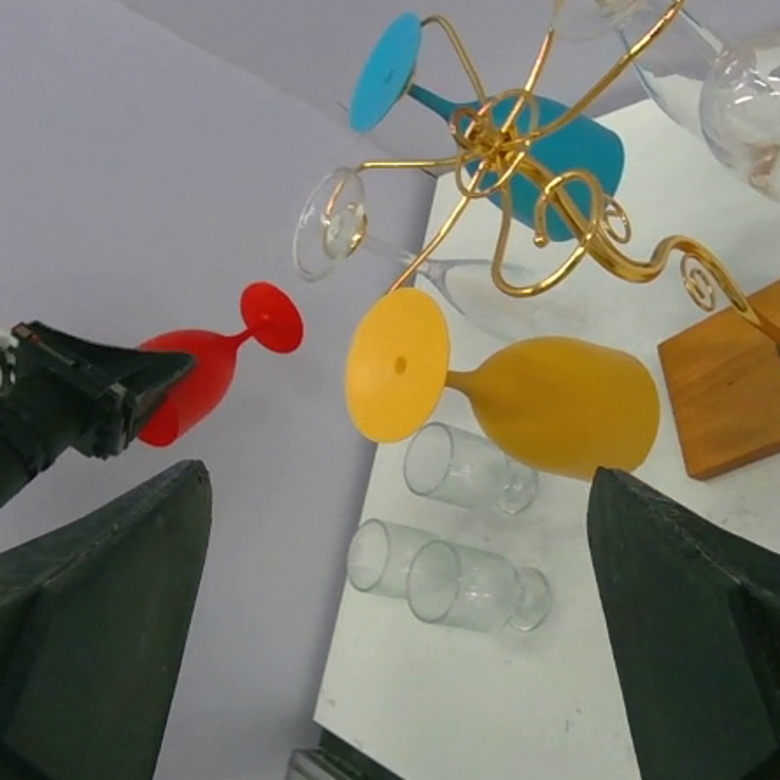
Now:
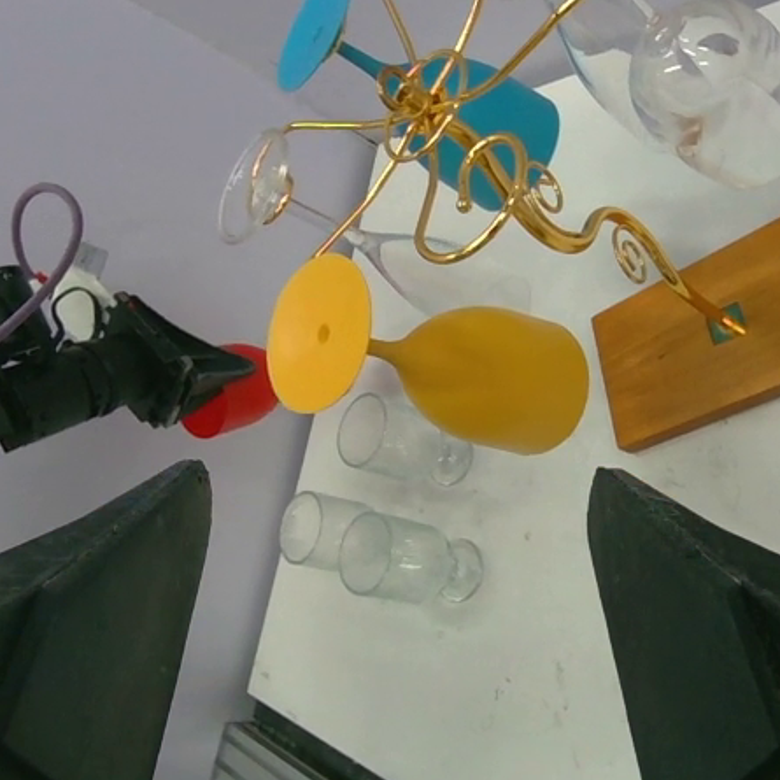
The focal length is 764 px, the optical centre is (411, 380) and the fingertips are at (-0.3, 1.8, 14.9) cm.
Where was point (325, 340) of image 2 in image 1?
[402, 372]
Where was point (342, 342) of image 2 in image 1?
[419, 374]
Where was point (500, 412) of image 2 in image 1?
[568, 441]
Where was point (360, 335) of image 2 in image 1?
[437, 367]
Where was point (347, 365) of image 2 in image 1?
[425, 396]
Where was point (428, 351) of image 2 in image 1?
[499, 381]
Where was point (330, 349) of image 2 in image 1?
[407, 381]
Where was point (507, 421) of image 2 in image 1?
[575, 449]
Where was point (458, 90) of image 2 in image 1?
[529, 128]
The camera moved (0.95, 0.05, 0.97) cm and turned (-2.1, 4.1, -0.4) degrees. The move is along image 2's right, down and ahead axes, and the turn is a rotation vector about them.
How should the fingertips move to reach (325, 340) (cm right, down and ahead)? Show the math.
Same point in image 1: (402, 372)
Lens distortion: small
Without the rotation = (402, 372) rotated by (2.1, -4.1, 0.4) degrees = (347, 344)
Shift in x = 347 - 325 = 22 px
Pixels from centre = 347 - 411 = -64 px
Depth = (focal length * move right - pixels from centre * move ahead) / shift = (764 * 0.95 - (-64) * 0.97) / 22 = (725.8 - (-62.08)) / 22 = 787.88 / 22 = 35.8 cm
Right of the camera = (x - centre x) * depth / focal length = (325 - 411) * 35.8 / 764 = -4.0 cm
Down from the camera = (y - centre y) * depth / focal length = (340 - 380) * 35.8 / 764 = -1.9 cm
From the fingertips = (right, down, depth) - fingertips = (-4.0, -1.9, 35.8) - (-0.3, 1.8, 14.9) = (-3.7, -3.7, 20.9) cm
Between the fingers? no
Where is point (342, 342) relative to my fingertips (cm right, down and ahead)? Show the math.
Same point in image 1: (419, 374)
Lens distortion: small
Without the rotation = (419, 374) rotated by (2.1, -4.1, 0.4) degrees = (364, 346)
Shift in x = 364 - 342 = 22 px
Pixels from centre = 364 - 411 = -47 px
Depth = (focal length * move right - pixels from centre * move ahead) / shift = (764 * 0.95 - (-47) * 0.97) / 22 = (725.8 - (-45.59)) / 22 = 771.39 / 22 = 35.1 cm
Right of the camera = (x - centre x) * depth / focal length = (342 - 411) * 35.1 / 764 = -3.2 cm
Down from the camera = (y - centre y) * depth / focal length = (342 - 380) * 35.1 / 764 = -1.7 cm
From the fingertips = (right, down, depth) - fingertips = (-3.2, -1.7, 35.1) - (-0.3, 1.8, 14.9) = (-2.9, -3.5, 20.2) cm
Between the fingers? no
